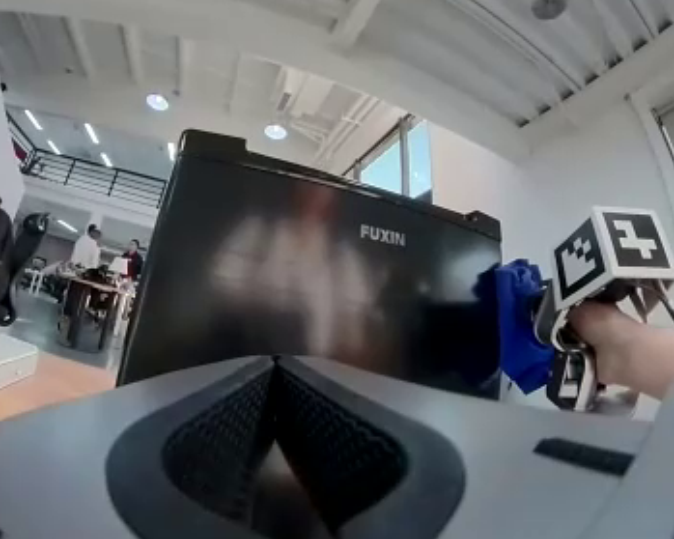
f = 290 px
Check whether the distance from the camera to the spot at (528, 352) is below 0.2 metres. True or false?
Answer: false
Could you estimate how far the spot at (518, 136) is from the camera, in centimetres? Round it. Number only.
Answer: 250
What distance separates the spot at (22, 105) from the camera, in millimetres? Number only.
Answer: 3149
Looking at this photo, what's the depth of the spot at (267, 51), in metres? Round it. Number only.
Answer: 1.47
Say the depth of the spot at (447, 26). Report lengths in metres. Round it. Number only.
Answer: 1.52
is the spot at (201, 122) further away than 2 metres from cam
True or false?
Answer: true
